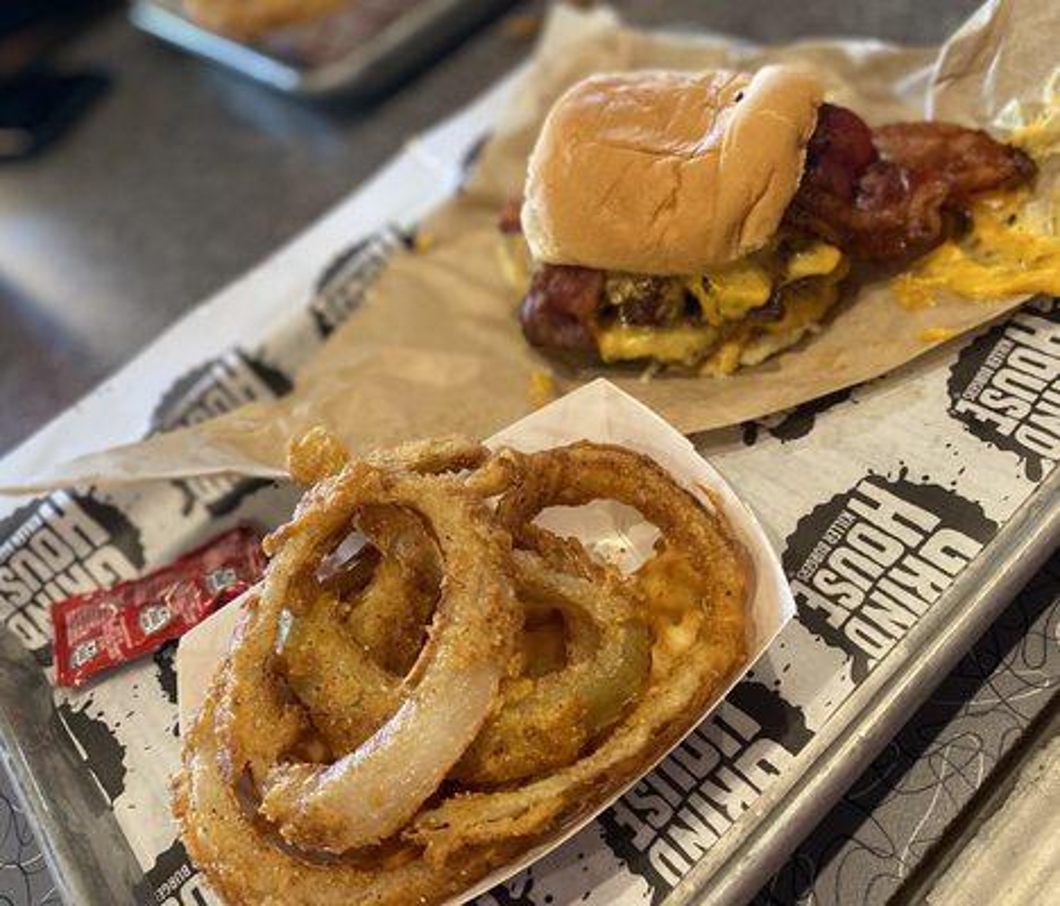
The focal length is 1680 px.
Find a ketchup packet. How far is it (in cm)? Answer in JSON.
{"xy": [152, 605], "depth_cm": 48.9}
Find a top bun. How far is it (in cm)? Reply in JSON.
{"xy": [667, 168], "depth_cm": 48.6}
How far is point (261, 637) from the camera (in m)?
0.406
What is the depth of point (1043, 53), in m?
0.510
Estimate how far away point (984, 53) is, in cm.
52.5
